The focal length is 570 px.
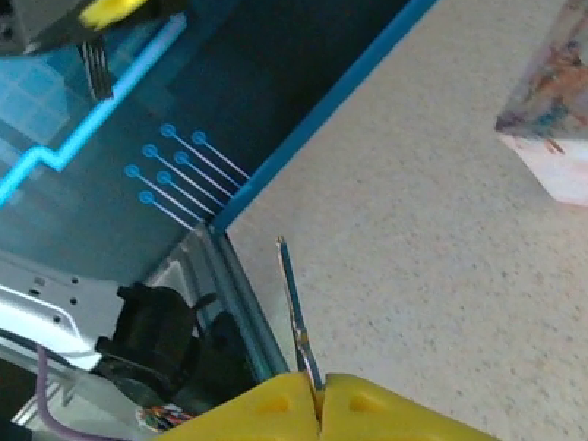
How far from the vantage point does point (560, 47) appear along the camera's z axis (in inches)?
15.12

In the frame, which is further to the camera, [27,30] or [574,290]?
[574,290]

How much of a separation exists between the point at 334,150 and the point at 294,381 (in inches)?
24.43

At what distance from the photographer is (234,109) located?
78.6cm

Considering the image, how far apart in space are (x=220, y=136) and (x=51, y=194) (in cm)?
23.2

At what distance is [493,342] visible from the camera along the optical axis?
0.401 m

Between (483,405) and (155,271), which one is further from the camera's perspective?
(155,271)

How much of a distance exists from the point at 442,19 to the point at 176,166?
40.0cm

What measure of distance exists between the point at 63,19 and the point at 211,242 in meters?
0.683

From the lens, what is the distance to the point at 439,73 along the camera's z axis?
626mm

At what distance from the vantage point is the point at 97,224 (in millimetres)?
793

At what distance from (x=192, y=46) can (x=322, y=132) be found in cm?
20.1

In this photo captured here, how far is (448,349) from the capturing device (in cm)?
42.5

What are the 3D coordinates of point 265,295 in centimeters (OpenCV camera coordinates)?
(-3.1, 8.0, 62.9)

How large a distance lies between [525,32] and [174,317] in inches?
17.22

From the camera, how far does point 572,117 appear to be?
0.345 metres

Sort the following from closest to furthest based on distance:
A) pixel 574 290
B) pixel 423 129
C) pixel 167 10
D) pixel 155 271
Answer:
pixel 167 10 < pixel 574 290 < pixel 423 129 < pixel 155 271

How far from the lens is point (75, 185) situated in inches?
29.90

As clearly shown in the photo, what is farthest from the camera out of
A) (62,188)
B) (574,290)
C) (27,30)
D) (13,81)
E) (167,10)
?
(62,188)

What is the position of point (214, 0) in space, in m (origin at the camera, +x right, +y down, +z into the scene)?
(-0.101, -0.279, 0.716)

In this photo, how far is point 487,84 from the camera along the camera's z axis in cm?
55.9

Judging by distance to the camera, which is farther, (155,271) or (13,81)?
(155,271)

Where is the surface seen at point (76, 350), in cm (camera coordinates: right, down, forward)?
(-16.9, 10.1, 45.5)
